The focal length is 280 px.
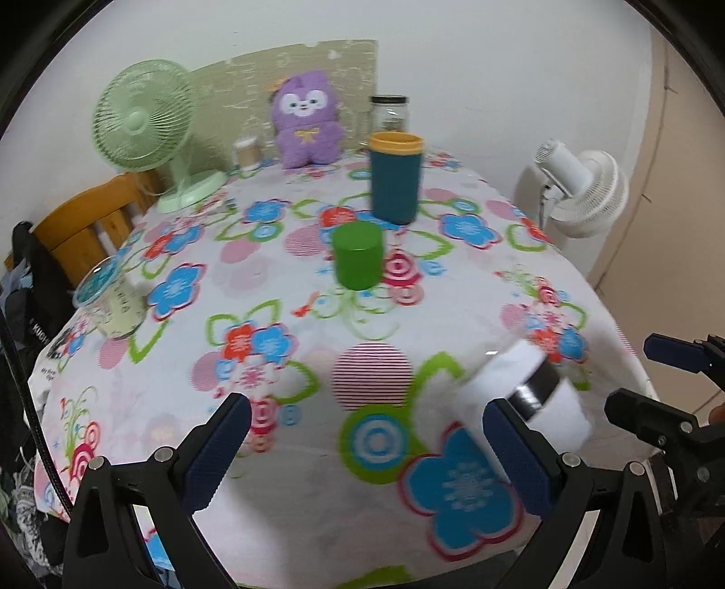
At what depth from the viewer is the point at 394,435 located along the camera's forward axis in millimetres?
171

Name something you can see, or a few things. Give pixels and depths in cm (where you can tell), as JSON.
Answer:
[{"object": "black band", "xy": [528, 390]}, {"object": "small tub", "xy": [107, 301]}, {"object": "white fan", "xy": [585, 190], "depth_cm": 49.6}, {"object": "flowered cloth", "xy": [290, 317], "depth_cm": 23.9}, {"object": "green fan", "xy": [145, 127]}, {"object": "green cup", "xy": [358, 256], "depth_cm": 23.2}]

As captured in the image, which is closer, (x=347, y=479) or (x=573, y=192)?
(x=347, y=479)

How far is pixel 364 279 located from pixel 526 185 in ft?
2.586

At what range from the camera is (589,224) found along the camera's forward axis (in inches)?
19.66

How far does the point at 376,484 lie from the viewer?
0.150 meters

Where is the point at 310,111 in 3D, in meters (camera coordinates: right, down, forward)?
(-0.106, -0.399, 0.426)

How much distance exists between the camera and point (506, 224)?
33.9 centimetres

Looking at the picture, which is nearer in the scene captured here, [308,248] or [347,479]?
[347,479]

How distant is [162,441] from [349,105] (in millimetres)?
678

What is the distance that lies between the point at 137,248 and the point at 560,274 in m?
0.640

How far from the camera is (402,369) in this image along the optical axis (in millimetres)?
204

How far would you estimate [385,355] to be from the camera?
212 millimetres

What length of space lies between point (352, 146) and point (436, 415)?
24.40 inches

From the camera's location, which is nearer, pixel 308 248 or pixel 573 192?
pixel 308 248

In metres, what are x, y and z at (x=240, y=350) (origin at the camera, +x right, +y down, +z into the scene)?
(-0.105, 0.028, 0.218)

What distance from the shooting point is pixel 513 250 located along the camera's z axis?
297 millimetres

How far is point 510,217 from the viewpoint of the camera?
0.353 m
